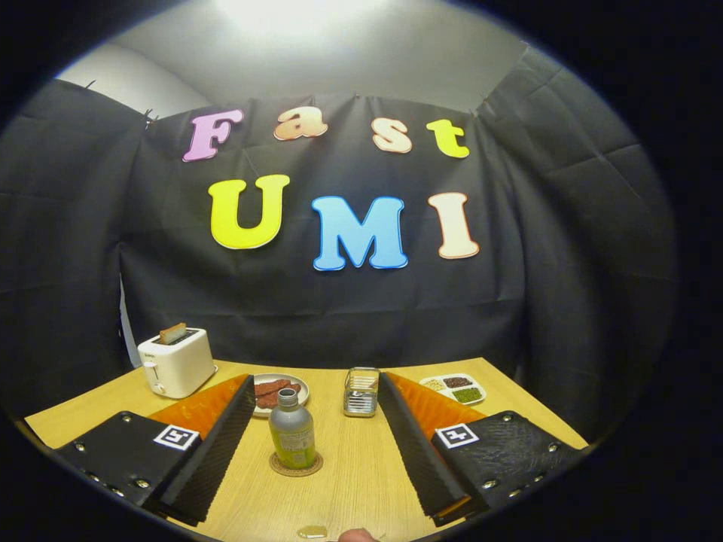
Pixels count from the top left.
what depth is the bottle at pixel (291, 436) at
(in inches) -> That's 9.3in.
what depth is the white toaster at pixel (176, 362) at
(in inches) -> That's 16.3in.
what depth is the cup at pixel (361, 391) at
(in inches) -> That's 17.5in.
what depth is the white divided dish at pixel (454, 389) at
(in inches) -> That's 18.9in.
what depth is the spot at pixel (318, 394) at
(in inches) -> That's 20.5in.
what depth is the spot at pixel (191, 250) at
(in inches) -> That's 29.1in.
